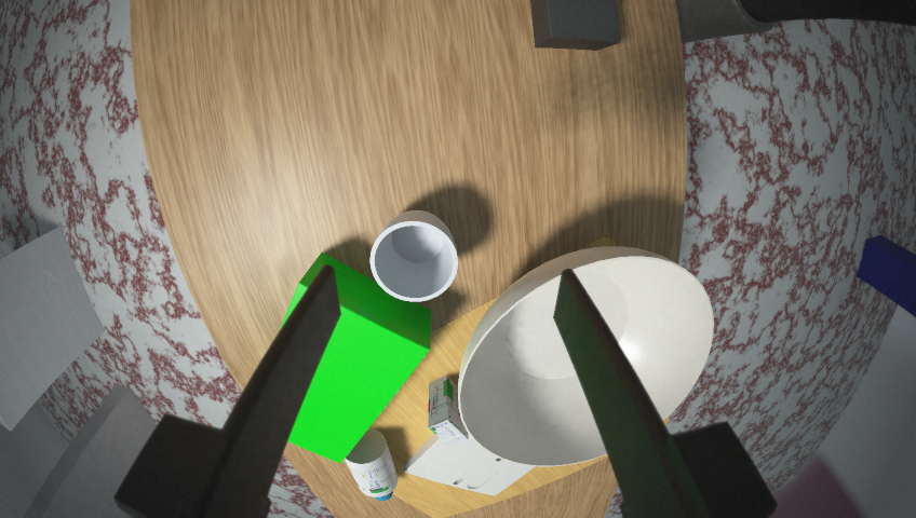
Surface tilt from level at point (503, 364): 39 degrees
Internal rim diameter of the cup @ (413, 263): 5.9 centimetres
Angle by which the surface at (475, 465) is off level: 0 degrees
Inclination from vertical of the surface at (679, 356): 21 degrees
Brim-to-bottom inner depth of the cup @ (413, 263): 5.2 centimetres
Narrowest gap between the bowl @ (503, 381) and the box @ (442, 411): 2.1 centimetres
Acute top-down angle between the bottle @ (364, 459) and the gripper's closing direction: 86 degrees
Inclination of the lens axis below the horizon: 66 degrees
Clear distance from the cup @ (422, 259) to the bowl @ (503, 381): 3.5 centimetres
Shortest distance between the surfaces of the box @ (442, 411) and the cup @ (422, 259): 12.9 centimetres
